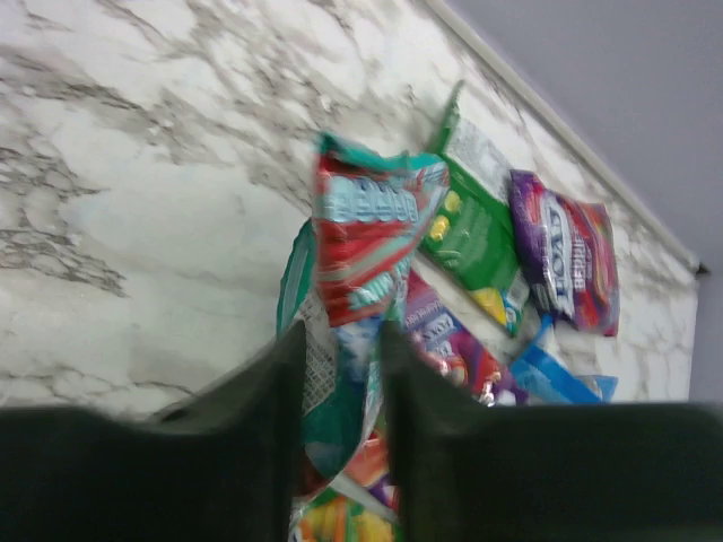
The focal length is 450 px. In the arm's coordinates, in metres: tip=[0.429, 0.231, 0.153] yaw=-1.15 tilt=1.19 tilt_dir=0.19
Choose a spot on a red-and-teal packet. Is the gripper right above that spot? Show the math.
Red-and-teal packet: pixel (367, 243)
Where the gripper would land: (343, 327)
Gap right in the image ≈ -0.011 m (measured in the arm's xy plane; from this camera angle, the point appears right of the landing spot)
Gap up in the image ≈ 0.018 m
Image right, in the arm's axes = (cos(yaw), sin(yaw)) = (cos(-1.15), sin(-1.15)) = (0.408, -0.913)
Image up, in the arm's axes = (-sin(yaw), cos(yaw)) = (0.913, 0.408)
Move = gap right × image right + gap up × image up = -0.011 × (0.408, -0.913) + 0.018 × (0.913, 0.408) = (0.012, 0.017) m
Goal = tip + move = (0.429, 0.231) + (0.012, 0.017) = (0.441, 0.248) m
Length of the move = √(0.012² + 0.017²) = 0.021 m
Lined up (within 0.02 m)? 0.021 ≥ 0.02, so no
